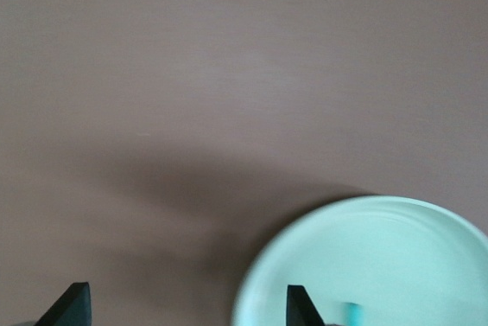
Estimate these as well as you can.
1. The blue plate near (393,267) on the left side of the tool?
No
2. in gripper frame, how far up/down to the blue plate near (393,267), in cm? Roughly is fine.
It's 2 cm down in the gripper's frame.
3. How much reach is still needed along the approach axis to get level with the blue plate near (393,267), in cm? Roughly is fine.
Around 8 cm to go.
